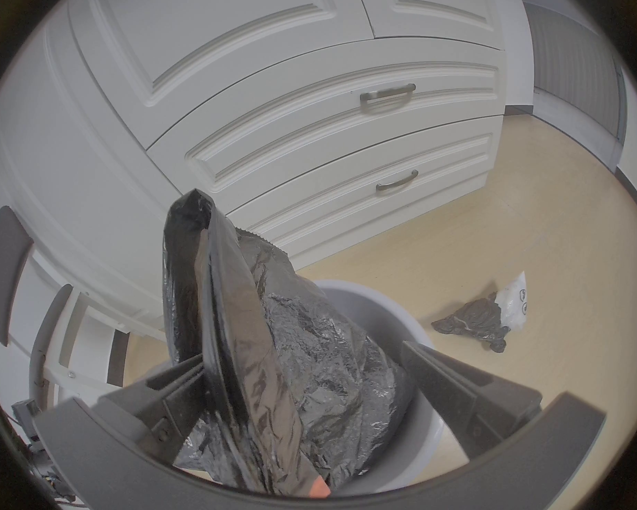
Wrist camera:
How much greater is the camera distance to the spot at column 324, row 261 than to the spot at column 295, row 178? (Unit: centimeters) 19.6
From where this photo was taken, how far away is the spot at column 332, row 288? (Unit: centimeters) 18.9
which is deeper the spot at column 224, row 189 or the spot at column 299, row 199 spot at column 299, row 199
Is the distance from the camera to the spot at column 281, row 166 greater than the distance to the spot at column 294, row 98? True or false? True.
